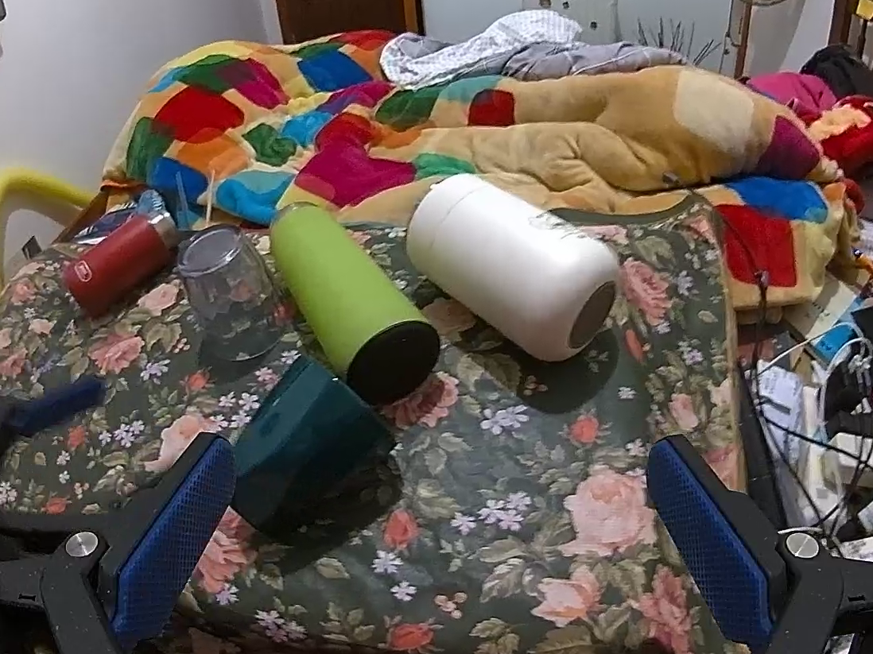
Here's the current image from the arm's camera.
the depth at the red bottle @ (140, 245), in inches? 16.0 in
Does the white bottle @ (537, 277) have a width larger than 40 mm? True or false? true
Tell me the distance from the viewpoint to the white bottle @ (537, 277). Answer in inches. 10.8 in
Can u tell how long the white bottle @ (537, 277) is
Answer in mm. 143 mm
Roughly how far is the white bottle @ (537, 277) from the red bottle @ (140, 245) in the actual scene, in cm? 36.6 cm
